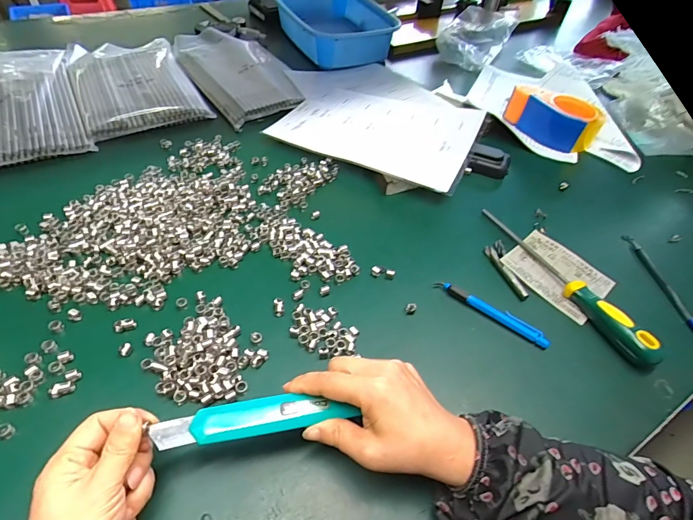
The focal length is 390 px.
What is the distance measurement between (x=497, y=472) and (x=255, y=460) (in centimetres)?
18.2

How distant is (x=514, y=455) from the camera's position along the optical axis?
25.5 cm

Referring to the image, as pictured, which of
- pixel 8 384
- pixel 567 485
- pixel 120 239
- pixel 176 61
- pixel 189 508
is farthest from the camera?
pixel 176 61

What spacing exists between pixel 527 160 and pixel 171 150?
0.569 meters

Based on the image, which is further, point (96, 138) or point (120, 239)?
point (96, 138)

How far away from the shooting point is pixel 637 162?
0.638 metres

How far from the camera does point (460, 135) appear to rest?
2.006 feet

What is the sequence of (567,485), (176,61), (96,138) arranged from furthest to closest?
(176,61) → (96,138) → (567,485)

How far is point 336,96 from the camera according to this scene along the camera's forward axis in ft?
2.391

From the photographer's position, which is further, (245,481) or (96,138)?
(96,138)

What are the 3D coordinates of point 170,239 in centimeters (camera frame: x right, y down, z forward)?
(-20.3, -2.4, 44.6)

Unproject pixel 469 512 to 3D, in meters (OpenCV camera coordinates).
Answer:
(0.083, 0.171, 0.262)

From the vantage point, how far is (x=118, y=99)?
648mm

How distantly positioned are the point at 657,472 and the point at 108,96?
0.842m

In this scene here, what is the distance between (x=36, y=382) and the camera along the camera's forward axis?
33.8 cm

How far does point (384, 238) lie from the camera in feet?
1.644

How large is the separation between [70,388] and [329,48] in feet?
2.414

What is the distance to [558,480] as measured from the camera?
0.262 m

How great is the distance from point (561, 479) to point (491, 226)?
12.86 inches

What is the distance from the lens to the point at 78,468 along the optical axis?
242 millimetres

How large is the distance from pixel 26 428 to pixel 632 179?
0.853 metres

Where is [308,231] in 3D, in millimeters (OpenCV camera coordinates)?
(-47, -35, 477)

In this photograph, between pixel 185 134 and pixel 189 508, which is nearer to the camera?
pixel 189 508
